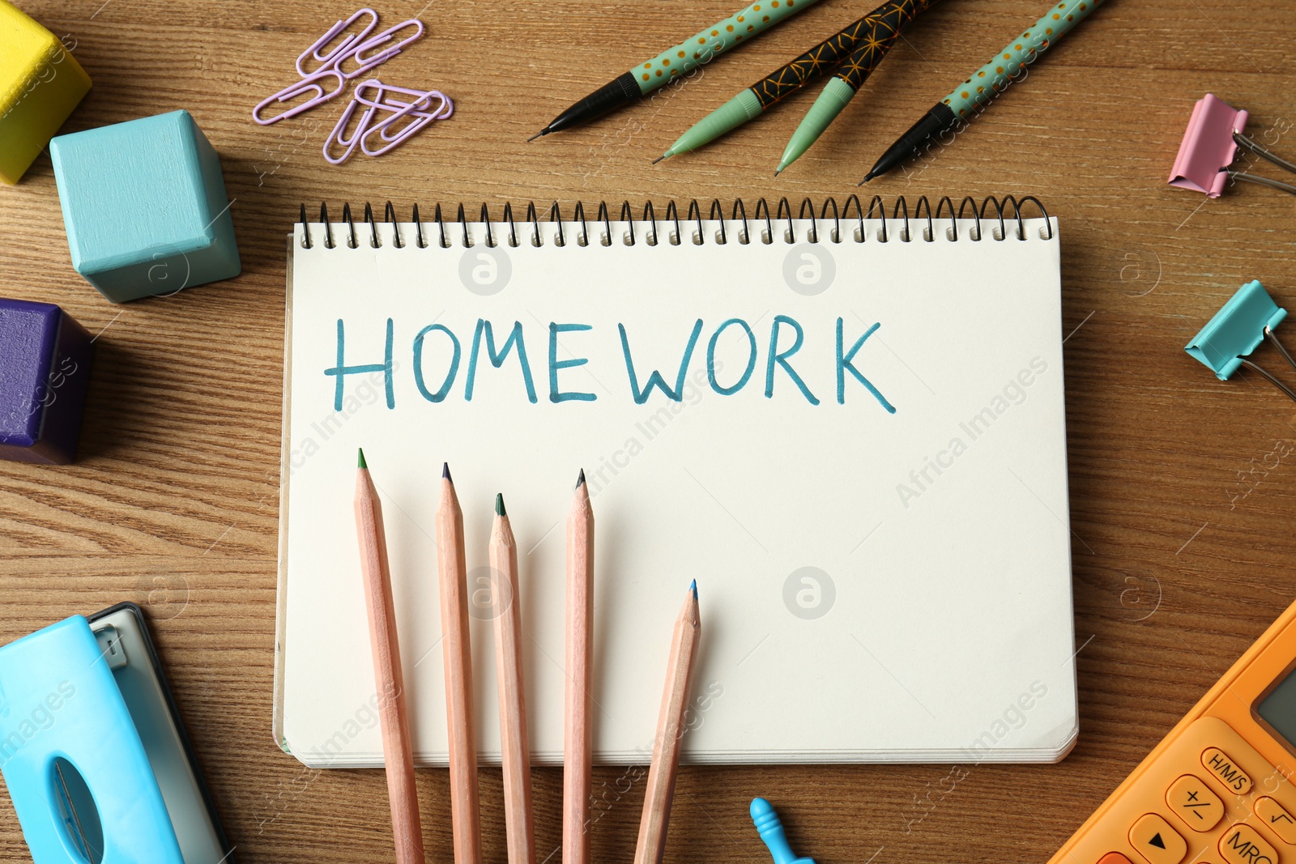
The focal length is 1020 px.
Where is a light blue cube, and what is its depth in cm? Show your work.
Position in the image: (146, 206)
Edges: (87, 129), (202, 284)
Size in pixels = sqrt((202 - 87)**2 + (284 - 129)**2) = 193 px
Real size ~ 4.8 cm
Depth = focal length * real size / size in pixels = 1020 * 4.8 / 193 = 25.4 cm
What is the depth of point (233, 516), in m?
0.268
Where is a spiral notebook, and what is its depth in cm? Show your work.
Position in the image: (697, 466)
Edges: (288, 446), (1066, 504)
Size in pixels = sqrt((1066 - 288)**2 + (504 - 446)**2) = 780 px
Real size ~ 20.5 cm
Depth = focal length * real size / size in pixels = 1020 * 20.5 / 780 = 26.8 cm
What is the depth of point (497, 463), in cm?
26.6
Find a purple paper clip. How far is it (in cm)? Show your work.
Position in the image: (399, 112)
Edges: (353, 136), (451, 101)
Size in pixels = sqrt((451 - 353)**2 + (136 - 101)**2) = 104 px
Real size ~ 2.9 cm
Depth = focal length * real size / size in pixels = 1020 * 2.9 / 104 = 28.4 cm
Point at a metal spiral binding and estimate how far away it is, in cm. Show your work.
Position in the image: (714, 215)
Edges: (304, 226), (1046, 215)
Size in pixels = sqrt((1046 - 304)**2 + (226 - 215)**2) = 742 px
Real size ~ 20.0 cm
Depth = focal length * real size / size in pixels = 1020 * 20.0 / 742 = 27.5 cm
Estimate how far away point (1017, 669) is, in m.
0.262
